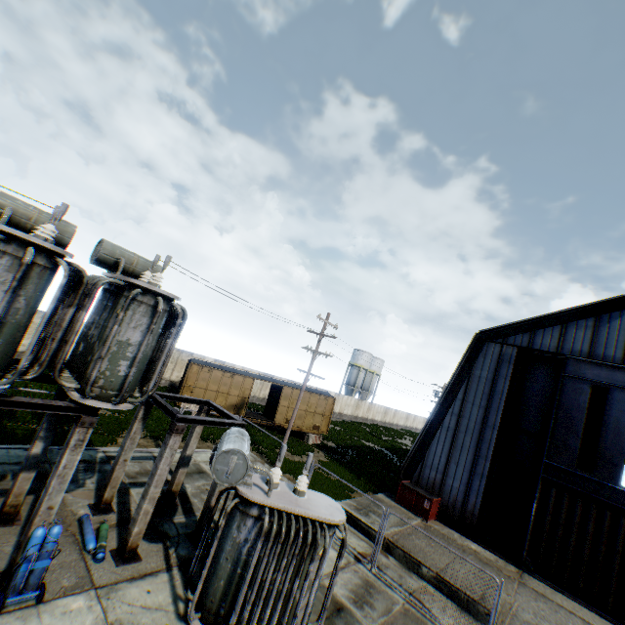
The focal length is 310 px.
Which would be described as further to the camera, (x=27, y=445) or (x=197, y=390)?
(x=197, y=390)

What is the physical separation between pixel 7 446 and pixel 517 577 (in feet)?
67.8

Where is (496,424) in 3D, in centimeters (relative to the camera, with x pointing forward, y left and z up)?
(1734, -1022, -621)

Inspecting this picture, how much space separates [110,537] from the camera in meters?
8.47

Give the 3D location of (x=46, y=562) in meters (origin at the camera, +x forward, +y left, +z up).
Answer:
(6.23, 5.30, -4.99)

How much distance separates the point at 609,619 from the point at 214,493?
55.1ft

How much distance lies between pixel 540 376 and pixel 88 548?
812 inches

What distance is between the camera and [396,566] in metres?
12.0

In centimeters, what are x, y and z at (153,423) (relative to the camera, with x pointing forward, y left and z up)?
(1780, 904, -631)

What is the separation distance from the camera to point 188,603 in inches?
281

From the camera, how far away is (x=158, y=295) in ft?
24.3

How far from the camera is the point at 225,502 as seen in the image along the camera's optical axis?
8.04 metres

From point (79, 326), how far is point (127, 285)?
1.29 metres

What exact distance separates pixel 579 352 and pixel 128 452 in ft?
68.2

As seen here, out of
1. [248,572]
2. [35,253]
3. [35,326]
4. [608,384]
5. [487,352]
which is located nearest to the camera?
[35,253]

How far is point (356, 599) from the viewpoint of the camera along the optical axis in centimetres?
947

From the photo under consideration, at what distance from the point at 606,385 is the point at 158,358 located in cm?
1968

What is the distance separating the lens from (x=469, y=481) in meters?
17.2

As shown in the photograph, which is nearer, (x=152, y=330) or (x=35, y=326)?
(x=152, y=330)

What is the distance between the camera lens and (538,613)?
37.0 feet

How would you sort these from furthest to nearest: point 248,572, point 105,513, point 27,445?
point 27,445 → point 105,513 → point 248,572

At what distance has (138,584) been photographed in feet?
24.1

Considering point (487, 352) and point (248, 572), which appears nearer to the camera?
point (248, 572)
